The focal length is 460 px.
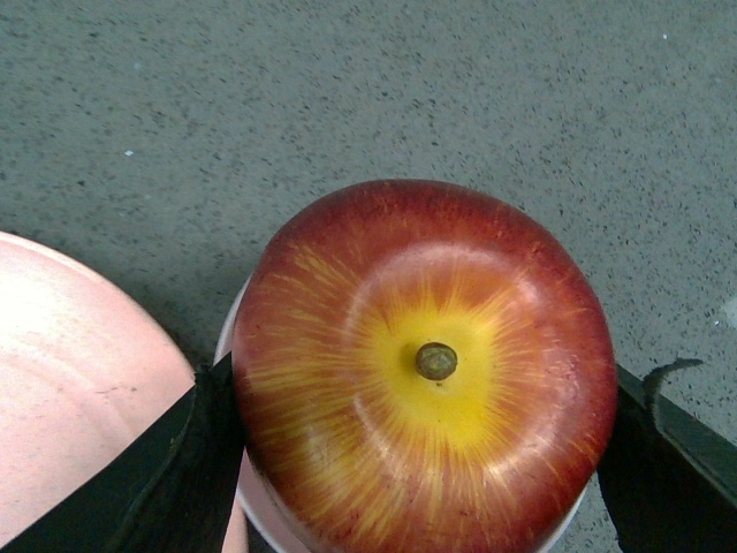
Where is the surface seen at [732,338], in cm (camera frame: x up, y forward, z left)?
(-2.6, 21.6, -17.3)

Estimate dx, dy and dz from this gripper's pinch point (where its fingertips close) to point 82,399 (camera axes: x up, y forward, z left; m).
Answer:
(-0.021, 0.054, 0.108)

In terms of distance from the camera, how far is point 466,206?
0.084m

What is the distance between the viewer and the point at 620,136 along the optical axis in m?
0.244

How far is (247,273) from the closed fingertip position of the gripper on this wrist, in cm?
10.5

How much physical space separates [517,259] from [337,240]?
0.103ft

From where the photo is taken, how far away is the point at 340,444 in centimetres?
7.2

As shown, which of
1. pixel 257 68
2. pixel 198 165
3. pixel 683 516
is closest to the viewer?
pixel 683 516

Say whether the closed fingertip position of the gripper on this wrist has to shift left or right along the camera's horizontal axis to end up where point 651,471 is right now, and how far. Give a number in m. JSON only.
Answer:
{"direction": "right", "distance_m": 0.035}

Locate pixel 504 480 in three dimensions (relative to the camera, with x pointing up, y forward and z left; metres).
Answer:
(-0.031, 0.071, -0.021)

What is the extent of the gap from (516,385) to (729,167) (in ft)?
0.850

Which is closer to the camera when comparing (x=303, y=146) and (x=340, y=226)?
(x=340, y=226)

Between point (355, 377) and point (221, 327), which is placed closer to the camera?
point (355, 377)

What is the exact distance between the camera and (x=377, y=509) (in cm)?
6.9

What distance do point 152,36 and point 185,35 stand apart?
1.5 centimetres

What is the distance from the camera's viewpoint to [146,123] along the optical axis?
0.202 meters

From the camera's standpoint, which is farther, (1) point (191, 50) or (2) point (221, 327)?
(1) point (191, 50)

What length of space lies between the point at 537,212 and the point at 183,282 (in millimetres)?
162

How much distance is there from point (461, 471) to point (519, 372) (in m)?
0.019

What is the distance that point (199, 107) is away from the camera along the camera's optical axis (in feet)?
0.686

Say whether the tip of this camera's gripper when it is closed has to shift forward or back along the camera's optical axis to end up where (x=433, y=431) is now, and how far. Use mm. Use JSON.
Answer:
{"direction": "back", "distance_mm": 29}

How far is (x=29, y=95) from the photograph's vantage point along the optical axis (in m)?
0.197

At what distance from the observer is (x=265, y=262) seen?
0.282ft

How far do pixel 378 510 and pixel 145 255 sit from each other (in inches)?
5.92

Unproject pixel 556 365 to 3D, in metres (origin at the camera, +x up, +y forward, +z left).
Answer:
(-0.014, 0.076, -0.031)

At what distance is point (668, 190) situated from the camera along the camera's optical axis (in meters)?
0.238

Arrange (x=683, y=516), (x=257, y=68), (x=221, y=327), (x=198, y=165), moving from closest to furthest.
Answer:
(x=683, y=516)
(x=221, y=327)
(x=198, y=165)
(x=257, y=68)
